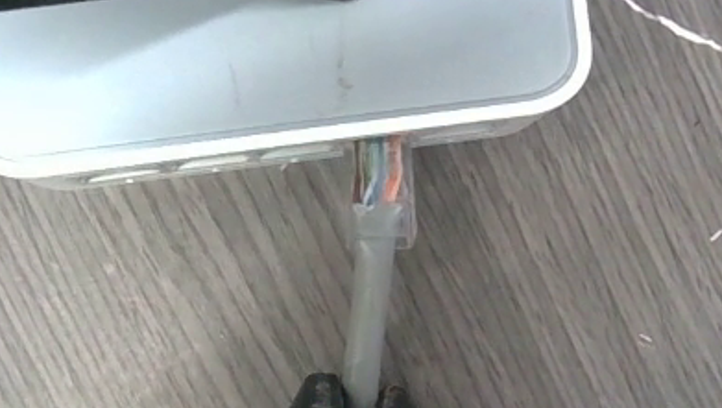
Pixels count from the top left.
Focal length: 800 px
[request] Distance, the spot at (96, 167) to the spot at (580, 67)?
a: 3 inches
b: 2 inches
[reply] a
[request] Work out how far the spot at (96, 167) is from the camera's viewpoint. Give it in inches. No need to be exact.
[reply] 5 inches
[request] For this image, determine the depth of the spot at (580, 67).
a: 11 inches
b: 24 inches
c: 5 inches
d: 51 inches
[reply] c
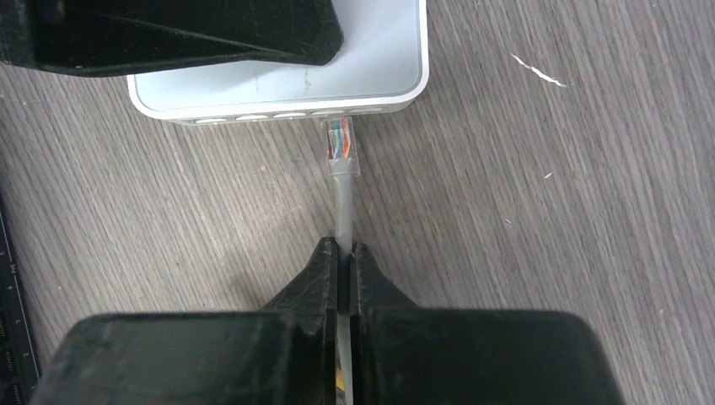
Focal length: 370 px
[request] Distance, the spot at (211, 270) to the spot at (578, 294)?
a: 6 inches
b: 10 inches
[reply] a
[request] Work out how far the spot at (652, 288) is from the camera's viewpoint.
a: 9 inches
b: 14 inches
c: 6 inches
[reply] c
[request] For this image, determine the depth of the spot at (31, 176).
a: 6 inches
b: 22 inches
c: 3 inches
d: 11 inches
[reply] a
